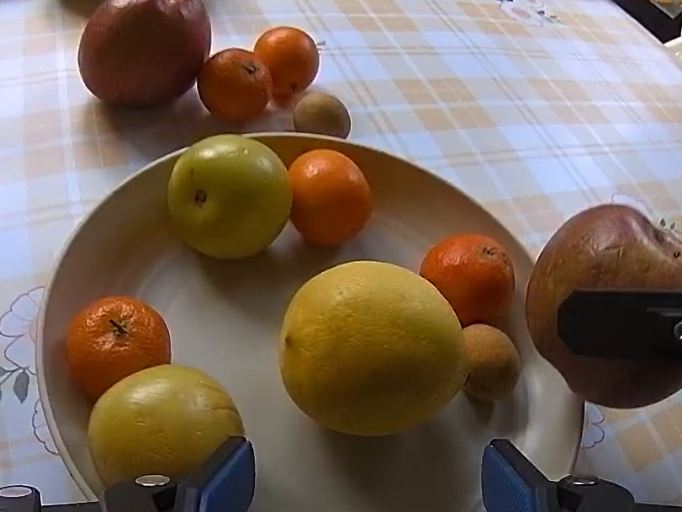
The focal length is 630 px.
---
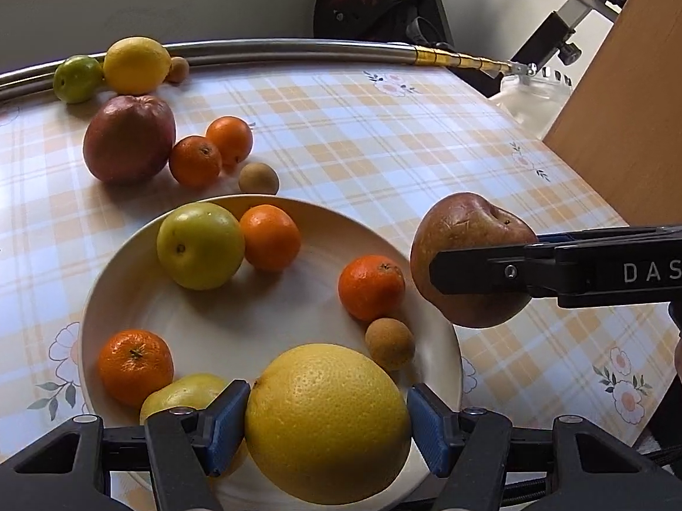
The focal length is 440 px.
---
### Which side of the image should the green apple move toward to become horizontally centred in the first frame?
Right

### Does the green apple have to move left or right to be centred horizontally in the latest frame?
Right

